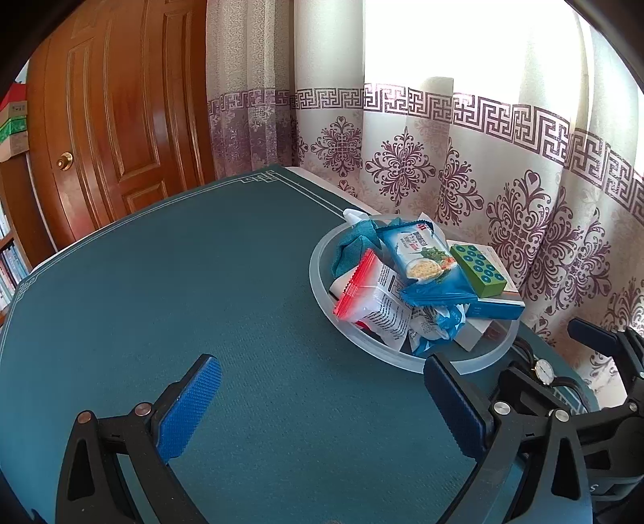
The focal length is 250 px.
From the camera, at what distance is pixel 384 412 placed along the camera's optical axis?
165mm

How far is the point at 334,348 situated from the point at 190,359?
0.130m

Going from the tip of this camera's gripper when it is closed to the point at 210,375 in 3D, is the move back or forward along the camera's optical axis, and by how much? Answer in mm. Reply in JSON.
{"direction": "back", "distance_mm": 33}

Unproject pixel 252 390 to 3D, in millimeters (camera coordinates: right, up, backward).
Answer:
(-56, -84, -176)

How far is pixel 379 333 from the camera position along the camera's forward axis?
7.77 inches

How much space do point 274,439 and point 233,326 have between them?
0.113 m

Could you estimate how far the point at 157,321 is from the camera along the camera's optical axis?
219 mm

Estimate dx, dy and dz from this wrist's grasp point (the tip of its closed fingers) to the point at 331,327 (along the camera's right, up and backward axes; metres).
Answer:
(0.007, -0.006, -0.093)

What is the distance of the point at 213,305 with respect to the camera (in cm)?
24.0

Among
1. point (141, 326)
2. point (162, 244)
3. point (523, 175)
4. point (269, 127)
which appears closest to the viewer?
point (523, 175)

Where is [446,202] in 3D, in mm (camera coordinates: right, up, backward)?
(179, 118, -315)

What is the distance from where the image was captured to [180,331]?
8.38 inches

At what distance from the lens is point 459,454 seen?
0.134 meters

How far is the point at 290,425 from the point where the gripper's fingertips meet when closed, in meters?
0.077

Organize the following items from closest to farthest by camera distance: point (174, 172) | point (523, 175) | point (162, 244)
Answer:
1. point (523, 175)
2. point (162, 244)
3. point (174, 172)

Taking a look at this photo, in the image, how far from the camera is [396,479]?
0.125 metres

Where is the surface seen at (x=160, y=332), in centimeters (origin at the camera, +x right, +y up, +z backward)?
(-16.6, -5.0, -20.9)

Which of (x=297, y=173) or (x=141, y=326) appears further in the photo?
(x=297, y=173)

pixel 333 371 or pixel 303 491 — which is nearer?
pixel 303 491

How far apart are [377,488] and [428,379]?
0.321 feet

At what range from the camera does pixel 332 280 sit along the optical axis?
0.800ft

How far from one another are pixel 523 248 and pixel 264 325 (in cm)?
28.4

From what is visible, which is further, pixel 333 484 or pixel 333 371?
pixel 333 371

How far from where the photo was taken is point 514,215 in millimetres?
204

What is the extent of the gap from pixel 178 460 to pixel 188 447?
0.050ft

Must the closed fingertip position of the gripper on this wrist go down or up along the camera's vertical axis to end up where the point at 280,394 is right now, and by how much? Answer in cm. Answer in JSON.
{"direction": "down", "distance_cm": 5.0}

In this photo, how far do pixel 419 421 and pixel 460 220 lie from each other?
0.903ft
